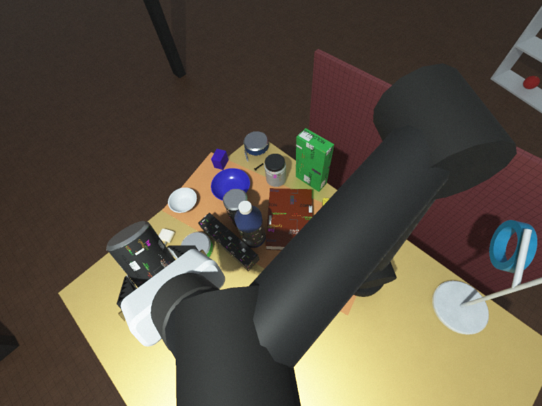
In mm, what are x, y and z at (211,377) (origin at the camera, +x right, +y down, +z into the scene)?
(-38, 111, 180)

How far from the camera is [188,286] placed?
0.278 meters

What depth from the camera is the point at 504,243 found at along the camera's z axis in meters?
0.623

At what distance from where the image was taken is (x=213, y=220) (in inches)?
32.01

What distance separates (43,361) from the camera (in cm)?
129.3

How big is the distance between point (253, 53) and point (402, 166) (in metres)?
2.386

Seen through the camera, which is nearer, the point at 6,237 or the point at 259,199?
the point at 259,199

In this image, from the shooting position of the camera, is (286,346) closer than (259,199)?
Yes

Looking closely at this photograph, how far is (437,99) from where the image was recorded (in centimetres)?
24.4

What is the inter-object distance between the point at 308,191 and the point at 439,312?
45.2 cm

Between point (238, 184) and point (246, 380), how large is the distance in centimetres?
76.0

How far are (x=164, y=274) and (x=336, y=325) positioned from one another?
19.94 inches

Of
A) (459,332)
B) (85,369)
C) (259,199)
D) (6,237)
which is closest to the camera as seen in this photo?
(459,332)

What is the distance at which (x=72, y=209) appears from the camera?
1680 mm

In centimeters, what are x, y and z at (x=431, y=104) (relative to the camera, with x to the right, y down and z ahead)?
(13.8, -8.5, 24.4)

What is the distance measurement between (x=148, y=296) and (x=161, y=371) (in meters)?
0.482

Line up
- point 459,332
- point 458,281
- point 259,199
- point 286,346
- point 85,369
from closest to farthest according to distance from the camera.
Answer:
point 286,346, point 459,332, point 458,281, point 259,199, point 85,369

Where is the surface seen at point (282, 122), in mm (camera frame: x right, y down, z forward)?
(80, -544, 1912)

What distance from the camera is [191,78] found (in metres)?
2.192

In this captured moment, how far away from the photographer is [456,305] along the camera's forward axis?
0.692 m

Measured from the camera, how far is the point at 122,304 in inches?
12.93

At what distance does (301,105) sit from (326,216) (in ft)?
6.179
